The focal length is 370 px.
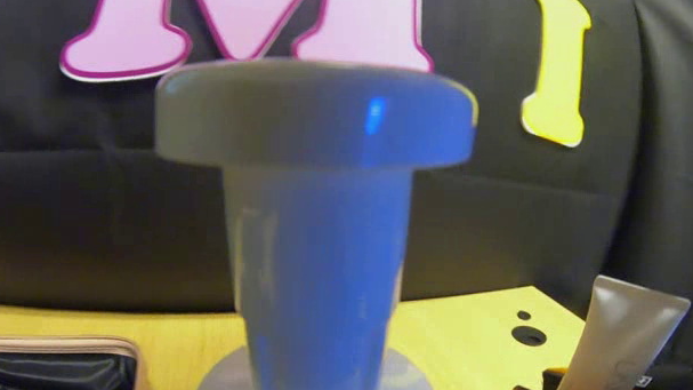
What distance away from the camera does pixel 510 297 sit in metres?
0.563

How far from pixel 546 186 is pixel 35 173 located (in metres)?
0.643

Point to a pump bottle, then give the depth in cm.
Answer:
(316,316), 5.3 cm

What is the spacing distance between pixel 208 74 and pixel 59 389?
0.364m

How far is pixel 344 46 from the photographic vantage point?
1.083ft

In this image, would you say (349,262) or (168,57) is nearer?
(349,262)

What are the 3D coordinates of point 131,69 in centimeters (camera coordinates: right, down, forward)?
(-18.3, -13.3, 26.8)

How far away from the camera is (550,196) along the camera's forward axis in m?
0.511

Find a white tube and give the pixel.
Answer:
(622, 341)

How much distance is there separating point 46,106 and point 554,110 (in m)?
0.601

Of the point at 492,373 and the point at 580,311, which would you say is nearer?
the point at 492,373

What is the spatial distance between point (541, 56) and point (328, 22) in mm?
298

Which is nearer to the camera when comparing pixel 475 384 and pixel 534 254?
pixel 475 384

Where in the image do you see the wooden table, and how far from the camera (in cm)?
(476, 339), 44.1 cm

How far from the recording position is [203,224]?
1.176 feet

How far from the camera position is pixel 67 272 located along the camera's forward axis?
0.329 metres

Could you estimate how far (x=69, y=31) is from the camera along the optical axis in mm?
229

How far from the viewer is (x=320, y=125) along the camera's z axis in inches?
1.64

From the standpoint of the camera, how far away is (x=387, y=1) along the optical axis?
0.327 m

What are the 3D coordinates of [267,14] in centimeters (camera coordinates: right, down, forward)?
(-6.7, -19.0, 29.5)
